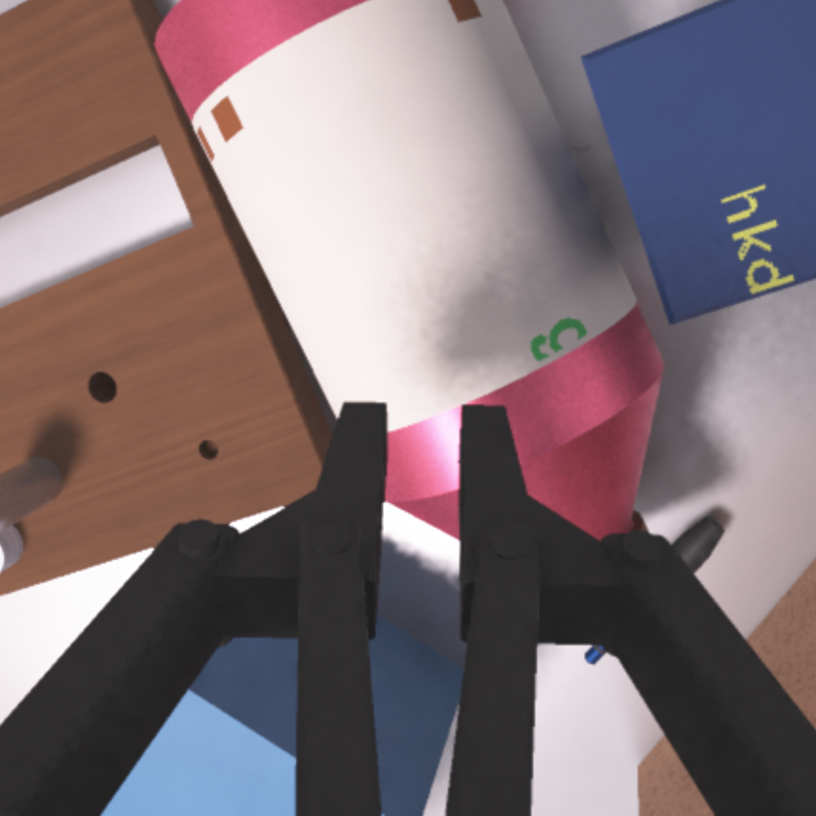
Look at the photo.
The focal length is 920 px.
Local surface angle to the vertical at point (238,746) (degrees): 90
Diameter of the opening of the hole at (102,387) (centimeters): 0.8
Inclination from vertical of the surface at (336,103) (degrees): 85
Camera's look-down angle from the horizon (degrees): 69
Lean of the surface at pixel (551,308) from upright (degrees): 52
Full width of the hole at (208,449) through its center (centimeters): 0.5
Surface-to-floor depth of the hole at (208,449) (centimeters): 0.4
